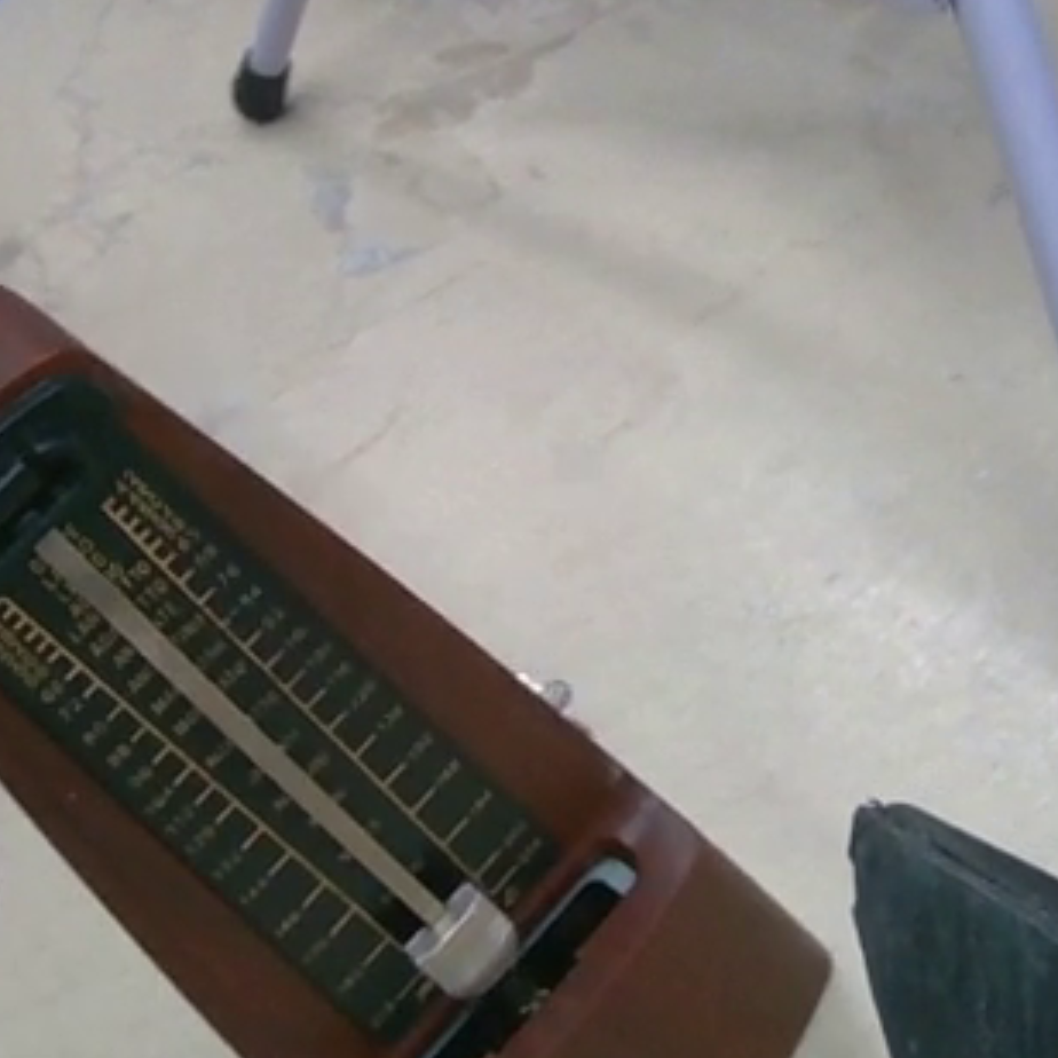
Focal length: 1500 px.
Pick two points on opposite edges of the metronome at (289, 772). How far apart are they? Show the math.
Real size ~ 6.1 cm
Edges: (131, 935), (437, 620)
Size in pixels = sqrt((437 - 131)**2 + (935 - 620)**2) = 439 px
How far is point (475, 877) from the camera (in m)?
0.227
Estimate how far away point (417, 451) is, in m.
0.417
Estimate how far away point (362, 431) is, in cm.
43.0
